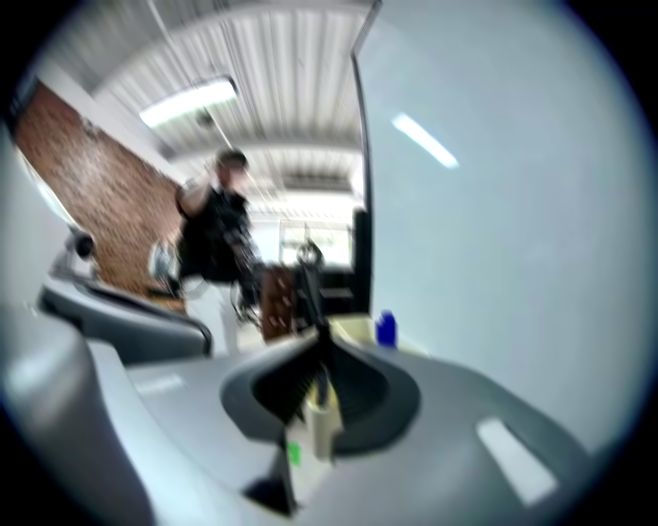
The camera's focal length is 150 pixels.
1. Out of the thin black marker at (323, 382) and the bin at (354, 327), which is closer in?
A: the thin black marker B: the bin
A
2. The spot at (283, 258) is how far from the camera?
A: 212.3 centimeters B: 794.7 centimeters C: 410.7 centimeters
C
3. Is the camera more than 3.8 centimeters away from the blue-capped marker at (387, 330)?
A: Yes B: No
A
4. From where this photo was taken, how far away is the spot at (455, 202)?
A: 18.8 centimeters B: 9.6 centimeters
B
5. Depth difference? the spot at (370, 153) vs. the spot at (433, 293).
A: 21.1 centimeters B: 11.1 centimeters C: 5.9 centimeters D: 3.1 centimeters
B
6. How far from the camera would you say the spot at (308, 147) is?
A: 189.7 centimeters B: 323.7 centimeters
A
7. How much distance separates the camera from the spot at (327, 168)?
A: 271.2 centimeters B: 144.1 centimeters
A
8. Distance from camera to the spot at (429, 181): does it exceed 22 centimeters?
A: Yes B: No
B
